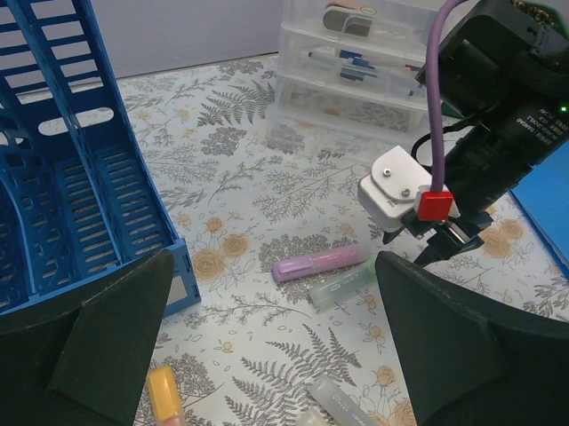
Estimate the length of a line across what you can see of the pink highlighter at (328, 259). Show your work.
Real size ~ 12.3 cm
Opposite edges: (272, 273), (371, 250)
Size in pixels = sqrt((371 - 272)**2 + (273 - 250)**2) = 102 px
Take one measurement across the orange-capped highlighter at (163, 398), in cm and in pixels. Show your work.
Real size ~ 2.3 cm
Opposite edges: (151, 402), (178, 395)
Size in pixels = sqrt((178 - 151)**2 + (402 - 395)**2) = 28 px
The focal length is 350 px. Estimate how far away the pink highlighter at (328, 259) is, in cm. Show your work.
Depth = focal length * real size / size in pixels = 350 * 12.3 / 102 = 42.2 cm
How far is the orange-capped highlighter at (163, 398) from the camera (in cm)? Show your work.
Depth = focal length * real size / size in pixels = 350 * 2.3 / 28 = 28.7 cm
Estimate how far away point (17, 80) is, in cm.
37.5
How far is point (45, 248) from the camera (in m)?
0.302
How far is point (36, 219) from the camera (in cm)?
32.3
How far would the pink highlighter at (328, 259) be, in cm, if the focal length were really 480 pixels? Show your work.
Depth = focal length * real size / size in pixels = 480 * 12.3 / 102 = 57.9 cm
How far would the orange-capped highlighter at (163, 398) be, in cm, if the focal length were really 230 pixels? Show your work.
Depth = focal length * real size / size in pixels = 230 * 2.3 / 28 = 18.9 cm
